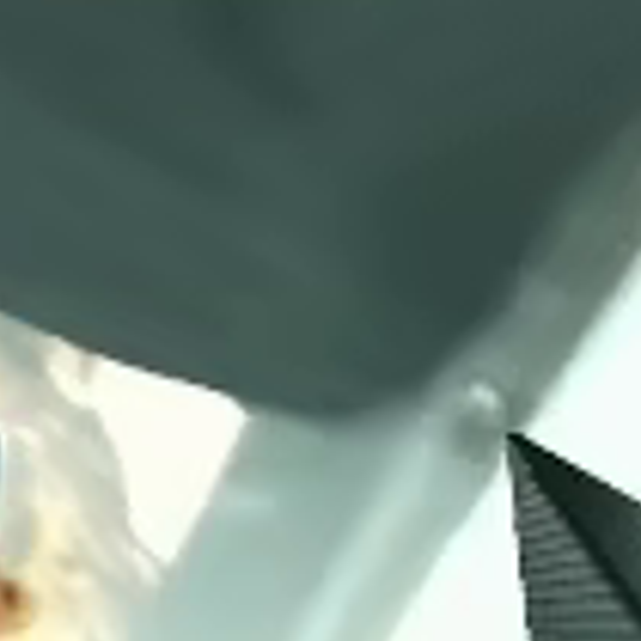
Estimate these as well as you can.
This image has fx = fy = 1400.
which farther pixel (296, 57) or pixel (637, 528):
Pixel (296, 57)
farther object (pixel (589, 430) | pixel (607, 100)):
Pixel (589, 430)
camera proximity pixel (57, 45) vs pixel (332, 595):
Pixel (57, 45)
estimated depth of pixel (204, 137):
0.33 meters
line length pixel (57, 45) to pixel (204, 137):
0.04 meters
